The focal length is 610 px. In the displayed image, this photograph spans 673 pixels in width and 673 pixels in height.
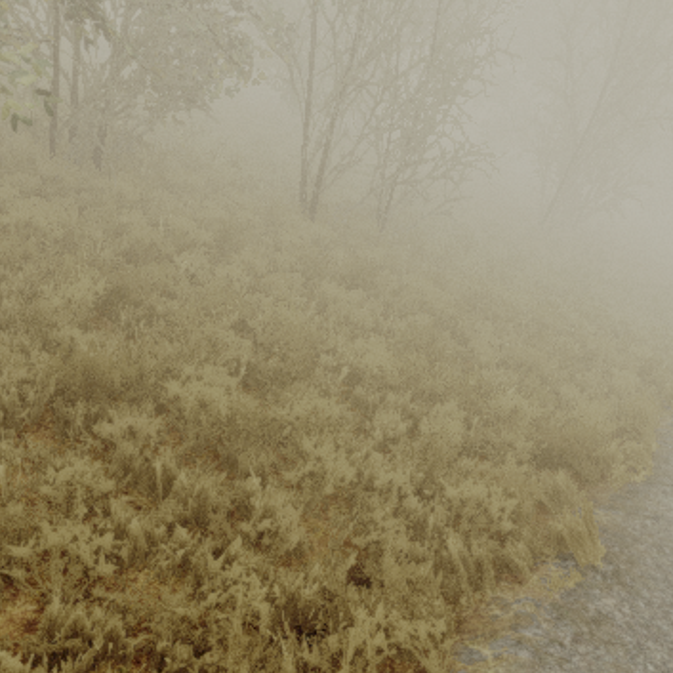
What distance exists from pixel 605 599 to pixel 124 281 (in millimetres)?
5546

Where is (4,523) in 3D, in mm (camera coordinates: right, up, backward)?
(-1864, -1078, -3535)

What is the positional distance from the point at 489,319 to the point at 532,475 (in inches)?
193

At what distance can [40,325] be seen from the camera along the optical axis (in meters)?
5.85

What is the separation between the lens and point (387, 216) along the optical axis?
48.3 feet

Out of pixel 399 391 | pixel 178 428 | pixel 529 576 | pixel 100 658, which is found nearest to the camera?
pixel 100 658

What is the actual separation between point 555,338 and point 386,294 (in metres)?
3.12

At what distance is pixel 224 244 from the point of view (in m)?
9.88

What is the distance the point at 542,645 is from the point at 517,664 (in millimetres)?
285

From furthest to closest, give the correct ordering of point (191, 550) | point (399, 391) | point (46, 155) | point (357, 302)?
point (46, 155), point (357, 302), point (399, 391), point (191, 550)

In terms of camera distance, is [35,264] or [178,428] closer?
[178,428]

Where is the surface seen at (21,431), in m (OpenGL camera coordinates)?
(-2.42, -0.77, -4.91)

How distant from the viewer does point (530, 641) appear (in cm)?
361

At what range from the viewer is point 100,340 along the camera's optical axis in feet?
19.6

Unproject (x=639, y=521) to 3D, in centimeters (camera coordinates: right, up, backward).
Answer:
(285, -173, -532)

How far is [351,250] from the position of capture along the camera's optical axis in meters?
12.0

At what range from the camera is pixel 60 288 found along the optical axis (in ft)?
21.6

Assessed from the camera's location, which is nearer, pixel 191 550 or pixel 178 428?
pixel 191 550

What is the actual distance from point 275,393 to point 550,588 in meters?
3.00

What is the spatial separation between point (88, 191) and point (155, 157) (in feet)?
6.87

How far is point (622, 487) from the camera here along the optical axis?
20.0 feet

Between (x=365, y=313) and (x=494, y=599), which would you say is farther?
(x=365, y=313)

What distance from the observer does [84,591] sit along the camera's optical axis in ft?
11.8
